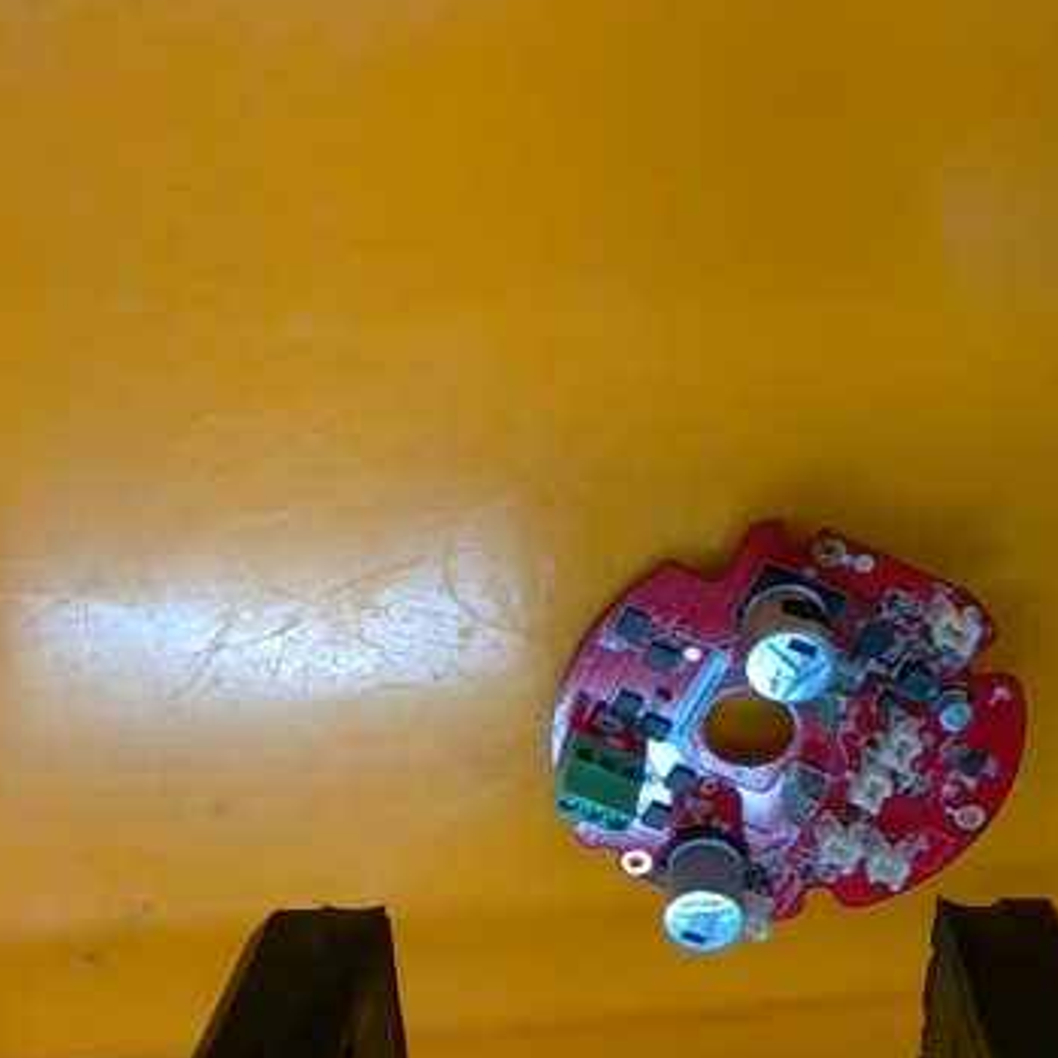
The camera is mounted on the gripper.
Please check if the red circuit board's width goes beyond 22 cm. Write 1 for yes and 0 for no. 0
